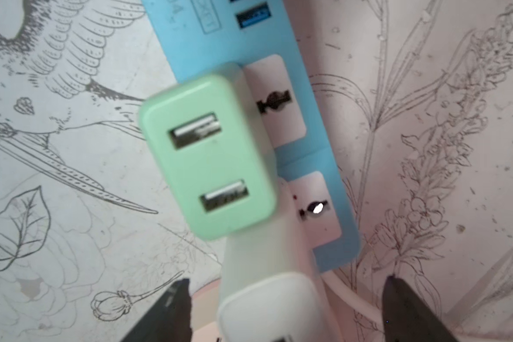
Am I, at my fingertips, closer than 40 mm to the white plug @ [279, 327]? yes
